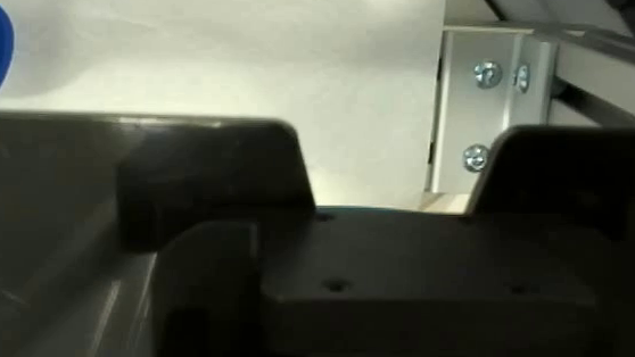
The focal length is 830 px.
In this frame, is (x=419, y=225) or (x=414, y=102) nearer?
(x=419, y=225)

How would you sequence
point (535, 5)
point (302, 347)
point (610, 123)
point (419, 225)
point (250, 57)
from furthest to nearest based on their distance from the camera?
point (535, 5) > point (250, 57) > point (610, 123) > point (419, 225) > point (302, 347)

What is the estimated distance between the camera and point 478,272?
0.147m

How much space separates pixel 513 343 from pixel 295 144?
6.0 centimetres

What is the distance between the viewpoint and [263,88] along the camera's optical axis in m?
0.393

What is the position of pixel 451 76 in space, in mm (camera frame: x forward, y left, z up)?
(397, -62, 47)

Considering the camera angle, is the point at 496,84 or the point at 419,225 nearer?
the point at 419,225

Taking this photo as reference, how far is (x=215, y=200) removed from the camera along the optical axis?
17.3cm

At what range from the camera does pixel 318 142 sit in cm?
40.1

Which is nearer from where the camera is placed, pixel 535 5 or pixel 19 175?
pixel 19 175

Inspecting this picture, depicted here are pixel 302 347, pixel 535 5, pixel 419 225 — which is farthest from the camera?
pixel 535 5

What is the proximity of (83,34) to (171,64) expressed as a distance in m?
0.042

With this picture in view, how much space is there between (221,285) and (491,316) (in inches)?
2.05

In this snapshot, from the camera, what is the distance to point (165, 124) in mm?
168

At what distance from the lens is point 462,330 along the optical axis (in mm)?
138

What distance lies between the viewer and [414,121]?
0.400 metres

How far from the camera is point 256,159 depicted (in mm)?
171

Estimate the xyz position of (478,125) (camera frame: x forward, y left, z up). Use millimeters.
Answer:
(401, -76, 25)

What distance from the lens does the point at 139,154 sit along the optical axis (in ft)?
0.555

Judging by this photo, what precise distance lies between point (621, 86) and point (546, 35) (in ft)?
0.305

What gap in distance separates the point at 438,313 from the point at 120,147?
0.241 ft

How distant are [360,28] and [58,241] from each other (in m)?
0.241

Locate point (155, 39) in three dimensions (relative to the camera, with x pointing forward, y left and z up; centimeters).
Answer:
(38.4, 7.5, 6.4)
